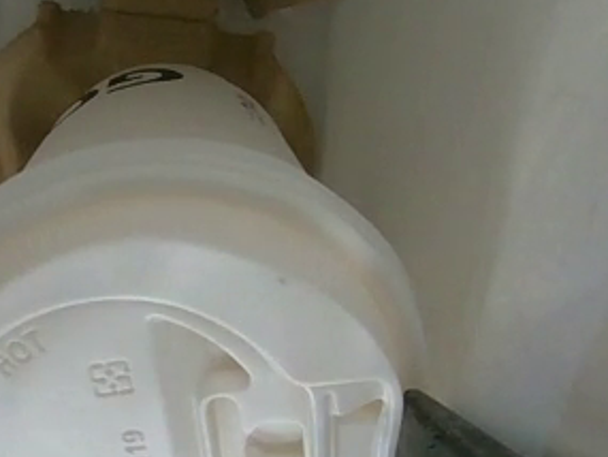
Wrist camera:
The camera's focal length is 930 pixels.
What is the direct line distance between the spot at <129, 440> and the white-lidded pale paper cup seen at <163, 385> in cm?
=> 1.1cm.
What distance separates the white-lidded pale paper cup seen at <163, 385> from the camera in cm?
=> 13.4cm.
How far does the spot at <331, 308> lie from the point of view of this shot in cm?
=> 13.3cm.
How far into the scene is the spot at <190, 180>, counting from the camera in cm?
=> 13.5cm.
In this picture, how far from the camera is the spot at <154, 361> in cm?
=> 13.3cm.
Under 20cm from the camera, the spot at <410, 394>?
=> Yes.
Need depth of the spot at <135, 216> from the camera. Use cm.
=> 12.9cm.
